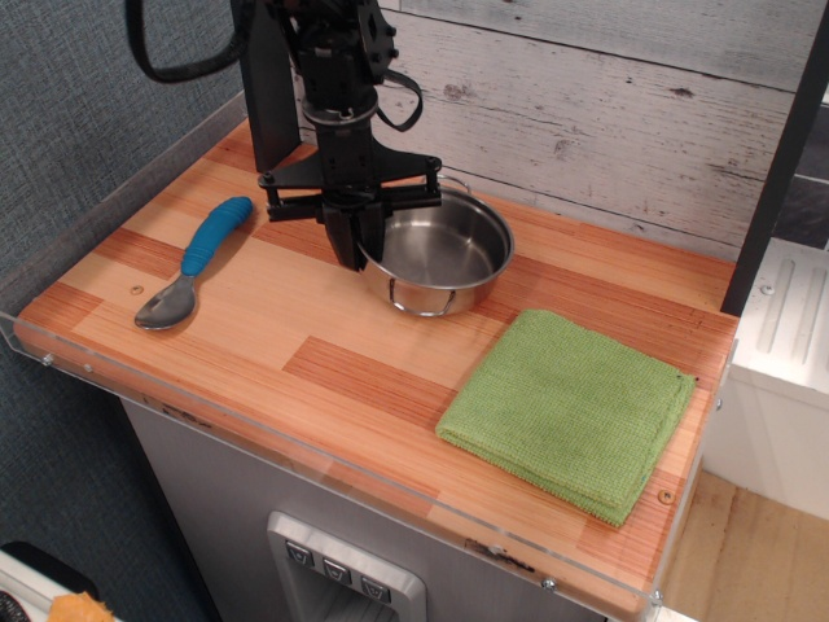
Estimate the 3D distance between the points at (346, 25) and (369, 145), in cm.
6.2
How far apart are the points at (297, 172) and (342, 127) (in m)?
0.056
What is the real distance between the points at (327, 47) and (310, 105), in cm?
3.4
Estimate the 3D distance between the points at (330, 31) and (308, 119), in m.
0.045
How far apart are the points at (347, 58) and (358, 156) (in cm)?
5.9
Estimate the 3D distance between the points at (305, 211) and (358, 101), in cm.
8.5
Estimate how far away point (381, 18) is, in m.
0.387
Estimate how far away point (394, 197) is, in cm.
45.7
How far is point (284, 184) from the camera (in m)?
0.440
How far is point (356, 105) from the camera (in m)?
0.399
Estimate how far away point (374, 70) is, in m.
0.390
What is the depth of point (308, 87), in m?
0.398
